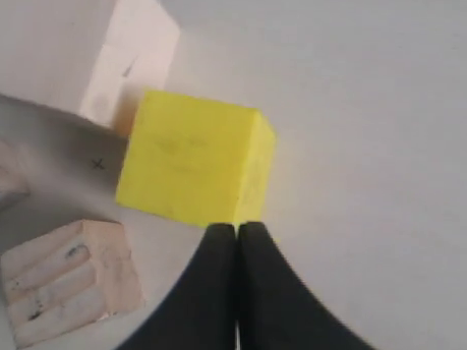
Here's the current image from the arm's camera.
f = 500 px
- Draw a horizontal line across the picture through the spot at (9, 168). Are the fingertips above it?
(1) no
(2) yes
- 1
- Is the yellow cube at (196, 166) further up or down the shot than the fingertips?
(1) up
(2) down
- 1
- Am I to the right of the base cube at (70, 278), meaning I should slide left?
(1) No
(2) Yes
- 2
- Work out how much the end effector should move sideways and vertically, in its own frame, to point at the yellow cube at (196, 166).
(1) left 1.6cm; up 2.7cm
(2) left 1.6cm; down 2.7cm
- 2
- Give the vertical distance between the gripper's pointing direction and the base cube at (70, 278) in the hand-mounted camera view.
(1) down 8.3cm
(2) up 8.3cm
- 1
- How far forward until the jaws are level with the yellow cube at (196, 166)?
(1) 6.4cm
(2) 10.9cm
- 2
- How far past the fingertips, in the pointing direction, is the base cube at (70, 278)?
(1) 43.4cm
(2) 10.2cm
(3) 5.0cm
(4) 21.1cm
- 2
